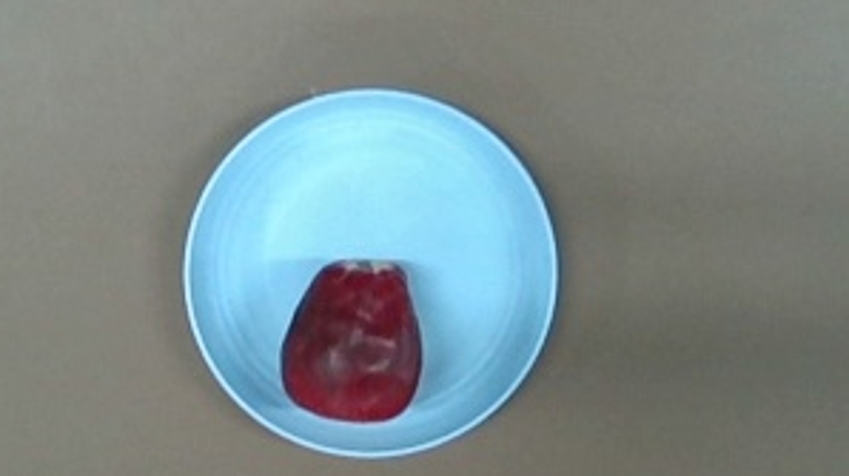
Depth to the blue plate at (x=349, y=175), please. That's 60.4cm.
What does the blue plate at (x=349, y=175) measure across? Close to 19.9cm.
